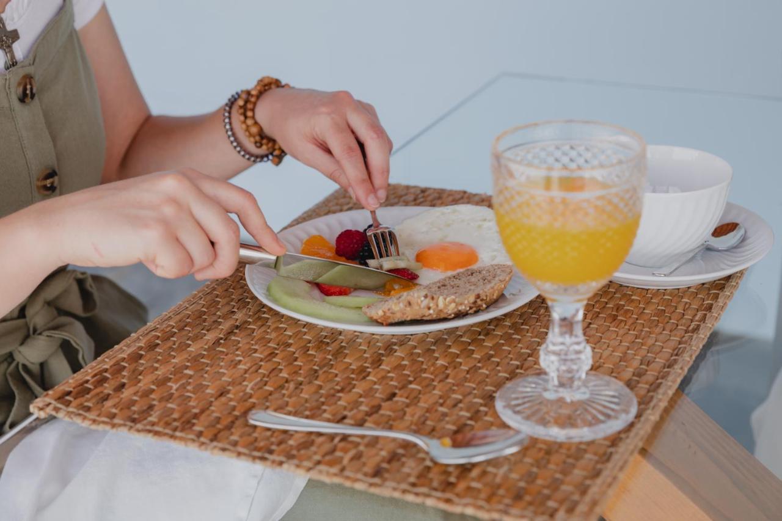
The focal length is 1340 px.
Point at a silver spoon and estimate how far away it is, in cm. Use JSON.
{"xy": [435, 448], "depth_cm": 73.1}
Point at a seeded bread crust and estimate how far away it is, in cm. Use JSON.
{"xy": [444, 295], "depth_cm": 84.8}
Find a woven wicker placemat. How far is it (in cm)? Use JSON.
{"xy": [388, 388], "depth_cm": 79.8}
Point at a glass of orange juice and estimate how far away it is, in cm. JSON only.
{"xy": [567, 261], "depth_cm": 73.4}
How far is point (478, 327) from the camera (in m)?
0.867
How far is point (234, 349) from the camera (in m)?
0.854
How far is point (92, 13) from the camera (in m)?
1.228
